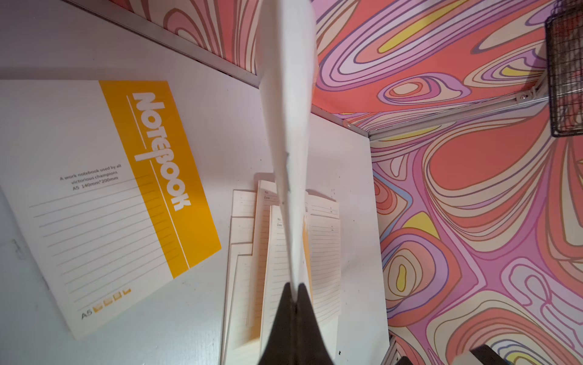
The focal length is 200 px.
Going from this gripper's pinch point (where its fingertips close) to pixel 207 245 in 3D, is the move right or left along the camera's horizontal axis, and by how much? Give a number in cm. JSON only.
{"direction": "left", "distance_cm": 11.2}

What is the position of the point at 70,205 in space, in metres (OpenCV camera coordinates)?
(-0.198, 0.022, 0.181)

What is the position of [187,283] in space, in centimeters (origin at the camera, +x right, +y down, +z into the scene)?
(-12.7, 11.7, 24.7)

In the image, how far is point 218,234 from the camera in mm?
283

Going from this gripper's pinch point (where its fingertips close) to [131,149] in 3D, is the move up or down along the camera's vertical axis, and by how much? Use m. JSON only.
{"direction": "up", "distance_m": 0.081}

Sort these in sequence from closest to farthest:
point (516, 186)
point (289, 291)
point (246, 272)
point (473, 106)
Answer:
point (289, 291) → point (246, 272) → point (516, 186) → point (473, 106)

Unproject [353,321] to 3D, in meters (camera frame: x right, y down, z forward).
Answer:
(0.162, 0.352, 0.541)

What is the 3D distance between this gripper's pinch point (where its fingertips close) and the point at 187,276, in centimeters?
20.7

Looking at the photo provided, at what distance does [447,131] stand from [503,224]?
301mm

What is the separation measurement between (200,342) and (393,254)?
28.84 inches

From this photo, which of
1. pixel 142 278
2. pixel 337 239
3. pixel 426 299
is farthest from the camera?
pixel 426 299

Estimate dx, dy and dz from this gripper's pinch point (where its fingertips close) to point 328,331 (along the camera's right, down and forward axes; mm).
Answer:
(78, 263, 353)

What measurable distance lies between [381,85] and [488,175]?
443 mm

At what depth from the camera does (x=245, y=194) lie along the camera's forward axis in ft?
1.055

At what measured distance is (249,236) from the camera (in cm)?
31.8

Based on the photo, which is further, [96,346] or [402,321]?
[402,321]

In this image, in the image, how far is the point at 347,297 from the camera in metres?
0.529

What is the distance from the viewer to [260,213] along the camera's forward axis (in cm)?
33.0

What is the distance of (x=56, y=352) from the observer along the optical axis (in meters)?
0.167

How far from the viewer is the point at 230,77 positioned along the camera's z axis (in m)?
0.325

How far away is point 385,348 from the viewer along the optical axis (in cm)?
68.9

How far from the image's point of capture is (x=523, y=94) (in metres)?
0.553

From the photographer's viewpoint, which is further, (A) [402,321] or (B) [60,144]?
(A) [402,321]

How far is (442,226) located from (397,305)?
1.071 feet

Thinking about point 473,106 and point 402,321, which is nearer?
point 473,106

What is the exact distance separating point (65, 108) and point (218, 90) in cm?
16.8

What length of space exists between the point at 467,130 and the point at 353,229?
0.478m
